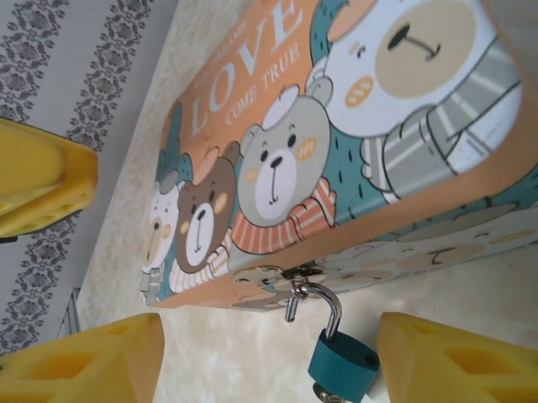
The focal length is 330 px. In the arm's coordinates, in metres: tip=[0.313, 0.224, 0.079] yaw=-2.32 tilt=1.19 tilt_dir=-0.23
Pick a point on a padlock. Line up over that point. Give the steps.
Padlock: at (344, 363)
Going straight down, the gripper lands at: (271, 329)
Offset right in the image ≈ -0.012 m (measured in the arm's xy plane; from this camera angle, the point appears right of the landing spot)
Offset up in the image ≈ -0.007 m
Image right, in the arm's axes = (cos(yaw), sin(yaw)) = (cos(-2.32), sin(-2.32)) = (-0.681, -0.732)
Image up, in the arm's axes = (-sin(yaw), cos(yaw)) = (0.732, -0.681)
Move = offset right × image right + offset up × image up = -0.012 × (-0.681, -0.732) + (-0.007) × (0.732, -0.681) = (0.003, 0.014) m
Goal = tip + move = (0.313, 0.224) + (0.003, 0.014) = (0.316, 0.238) m
Distance to move = √(0.003² + 0.014²) = 0.014 m
Already lined up (within 0.02 m)? 0.014 < 0.02, so yes
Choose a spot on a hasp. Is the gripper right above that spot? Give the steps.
Hasp: at (308, 273)
Going straight down, the gripper lands at: (271, 329)
Offset right in the image ≈ -0.003 m
Offset up in the image ≈ 0.021 m
Image right, in the arm's axes = (cos(yaw), sin(yaw)) = (cos(-2.32), sin(-2.32)) = (-0.681, -0.732)
Image up, in the arm's axes = (-sin(yaw), cos(yaw)) = (0.732, -0.681)
Move = offset right × image right + offset up × image up = -0.003 × (-0.681, -0.732) + 0.021 × (0.732, -0.681) = (0.017, -0.012) m
Goal = tip + move = (0.313, 0.224) + (0.017, -0.012) = (0.330, 0.212) m
Distance to move = √(0.017² + (-0.012)²) = 0.021 m
Lined up (within 0.02 m)? 0.021 ≥ 0.02, so no
